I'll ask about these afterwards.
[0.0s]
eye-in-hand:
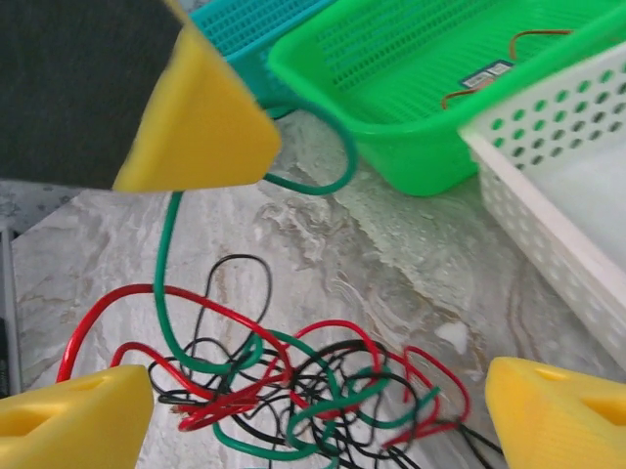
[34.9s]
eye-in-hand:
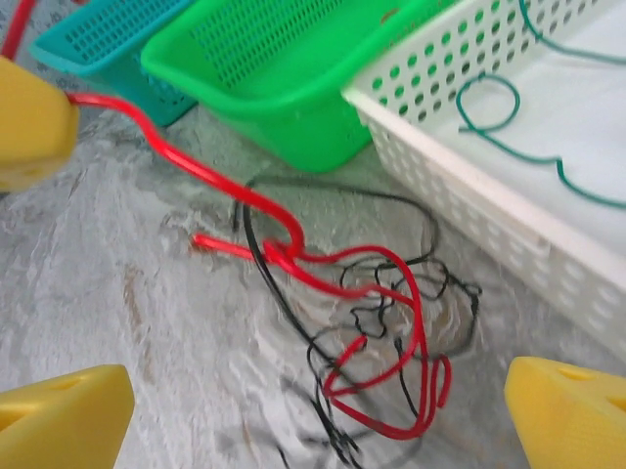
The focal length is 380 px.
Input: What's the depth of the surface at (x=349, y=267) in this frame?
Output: Around 25.9 cm.
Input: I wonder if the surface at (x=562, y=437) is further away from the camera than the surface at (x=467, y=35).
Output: no
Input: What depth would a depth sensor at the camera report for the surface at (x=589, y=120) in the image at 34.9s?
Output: About 26.0 cm.
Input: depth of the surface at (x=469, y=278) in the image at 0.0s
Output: 26.3 cm, roughly.
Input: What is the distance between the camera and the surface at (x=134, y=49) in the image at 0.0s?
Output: 6.8 cm from the camera.
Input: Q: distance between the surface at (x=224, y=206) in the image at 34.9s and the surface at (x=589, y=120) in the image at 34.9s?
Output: Straight line: 28.7 cm.
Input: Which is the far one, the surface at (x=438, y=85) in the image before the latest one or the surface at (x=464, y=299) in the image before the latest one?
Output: I'd go with the surface at (x=438, y=85) in the image before the latest one.
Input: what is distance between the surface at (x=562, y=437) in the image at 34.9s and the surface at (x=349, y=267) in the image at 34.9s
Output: 18.7 cm
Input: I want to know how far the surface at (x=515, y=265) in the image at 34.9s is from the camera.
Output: Looks like 20.3 cm.
